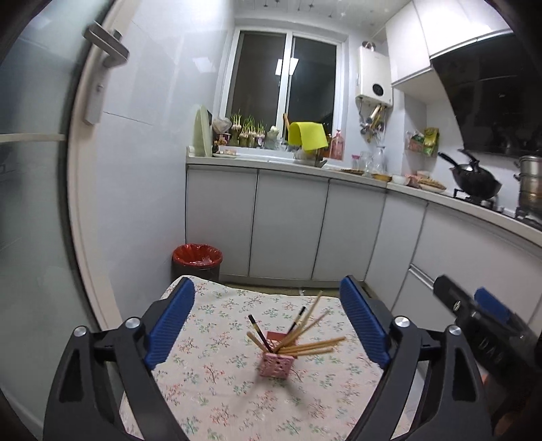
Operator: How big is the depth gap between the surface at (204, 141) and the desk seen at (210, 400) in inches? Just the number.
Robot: 30.7
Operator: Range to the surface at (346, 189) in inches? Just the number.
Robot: 44.2
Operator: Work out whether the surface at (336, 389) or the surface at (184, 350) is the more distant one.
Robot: surface at (184, 350)
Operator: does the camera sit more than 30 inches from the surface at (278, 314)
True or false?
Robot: false
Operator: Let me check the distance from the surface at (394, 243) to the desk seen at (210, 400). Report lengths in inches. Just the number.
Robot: 44.3
